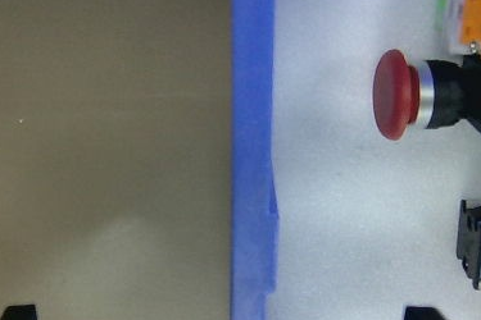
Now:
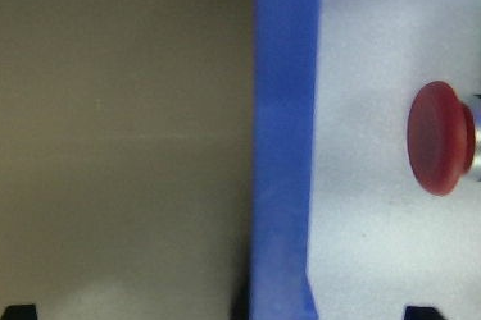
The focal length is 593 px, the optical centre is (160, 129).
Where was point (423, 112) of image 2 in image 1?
[383, 74]
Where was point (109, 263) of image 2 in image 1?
[131, 199]
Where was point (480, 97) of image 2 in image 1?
[427, 62]
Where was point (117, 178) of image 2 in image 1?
[138, 129]
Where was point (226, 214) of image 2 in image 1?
[227, 158]
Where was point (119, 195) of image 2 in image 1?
[140, 143]
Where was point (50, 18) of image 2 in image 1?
out of view
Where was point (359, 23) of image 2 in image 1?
[335, 2]
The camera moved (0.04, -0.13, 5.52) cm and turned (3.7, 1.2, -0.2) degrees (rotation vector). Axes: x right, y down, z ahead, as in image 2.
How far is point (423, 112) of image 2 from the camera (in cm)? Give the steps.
Match in image 1: (383, 74)
Lens distortion: small
With the camera's turn undone = (383, 74) rotated by (-3.7, -1.2, 0.2) degrees = (368, 113)
Parallax in x = 368 - 423 = -55 px
Pixels from centre = 368 - 160 = 208 px
Depth = (focal length * move right - pixels from centre * move ahead) / parallax = (593 * 0.04 - 208 * 5.52) / (-55) = (23.72 - 1148.16) / (-55) = -1124.44 / (-55) = 20.4 cm
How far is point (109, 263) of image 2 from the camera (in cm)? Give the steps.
Match in image 1: (131, 199)
Lens distortion: small
With the camera's turn undone = (131, 199) rotated by (-3.7, -1.2, 0.2) degrees = (118, 238)
Parallax in y = 238 - 263 = -25 px
Pixels from centre = 238 - 129 = 109 px
Depth = (focal length * move down - pixels from centre * move ahead) / parallax = (593 * (-0.13) - 109 * 5.52) / (-25) = (-77.09 - 601.68) / (-25) = -678.77 / (-25) = 27.2 cm
